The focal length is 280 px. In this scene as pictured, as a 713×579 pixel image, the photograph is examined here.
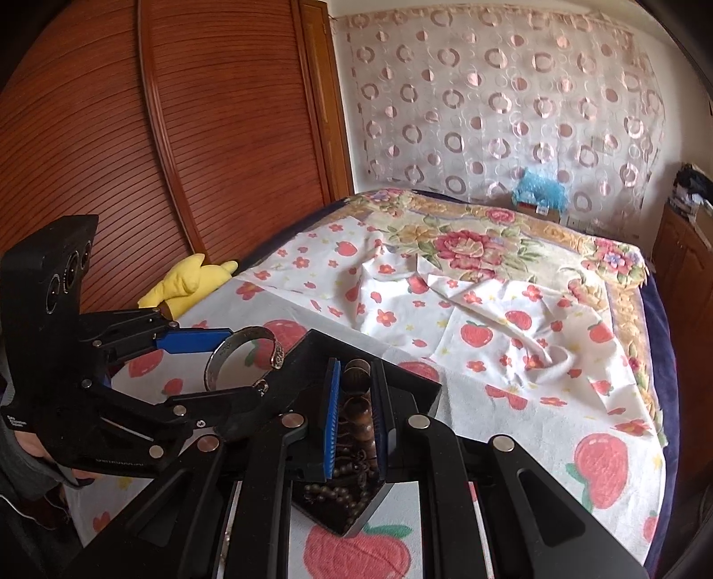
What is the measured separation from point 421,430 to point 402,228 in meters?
1.085

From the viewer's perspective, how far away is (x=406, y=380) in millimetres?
195

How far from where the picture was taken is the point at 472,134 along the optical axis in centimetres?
146.5

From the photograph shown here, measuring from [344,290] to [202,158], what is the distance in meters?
0.655

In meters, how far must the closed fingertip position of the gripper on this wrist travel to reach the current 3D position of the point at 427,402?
0.081

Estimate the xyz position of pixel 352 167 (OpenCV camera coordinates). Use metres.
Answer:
(-0.024, -1.132, 2.156)

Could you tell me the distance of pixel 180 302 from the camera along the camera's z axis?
1.882 feet

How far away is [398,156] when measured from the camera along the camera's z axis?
1881 mm

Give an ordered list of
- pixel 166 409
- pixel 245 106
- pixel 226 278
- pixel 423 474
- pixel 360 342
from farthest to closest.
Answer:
pixel 245 106
pixel 226 278
pixel 360 342
pixel 166 409
pixel 423 474

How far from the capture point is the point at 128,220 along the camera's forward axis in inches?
23.83

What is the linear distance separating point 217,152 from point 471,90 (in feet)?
5.143

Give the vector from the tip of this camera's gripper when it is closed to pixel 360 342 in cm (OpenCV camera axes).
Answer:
(0.5, 1.0, 16.9)

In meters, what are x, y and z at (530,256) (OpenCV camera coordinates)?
(0.636, -0.159, 0.841)

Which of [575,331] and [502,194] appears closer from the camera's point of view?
[575,331]

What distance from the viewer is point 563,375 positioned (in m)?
0.432

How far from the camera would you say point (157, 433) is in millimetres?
95

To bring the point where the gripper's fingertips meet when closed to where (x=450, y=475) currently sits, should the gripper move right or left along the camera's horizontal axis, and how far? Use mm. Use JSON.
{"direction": "right", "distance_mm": 23}

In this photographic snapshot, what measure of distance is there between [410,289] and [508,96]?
152.9 centimetres

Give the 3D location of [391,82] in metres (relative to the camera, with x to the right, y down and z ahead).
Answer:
(0.261, -1.562, 1.501)

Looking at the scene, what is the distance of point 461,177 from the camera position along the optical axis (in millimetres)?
1716

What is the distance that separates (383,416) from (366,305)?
0.603 meters

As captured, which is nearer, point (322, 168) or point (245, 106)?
point (245, 106)

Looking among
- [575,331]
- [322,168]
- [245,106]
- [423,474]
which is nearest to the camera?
[423,474]

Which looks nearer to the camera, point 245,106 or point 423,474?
point 423,474

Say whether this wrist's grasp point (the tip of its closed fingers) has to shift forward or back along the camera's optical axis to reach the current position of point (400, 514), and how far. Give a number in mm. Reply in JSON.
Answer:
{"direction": "forward", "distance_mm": 30}

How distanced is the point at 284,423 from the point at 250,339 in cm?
12.6

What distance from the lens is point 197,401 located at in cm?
11.8
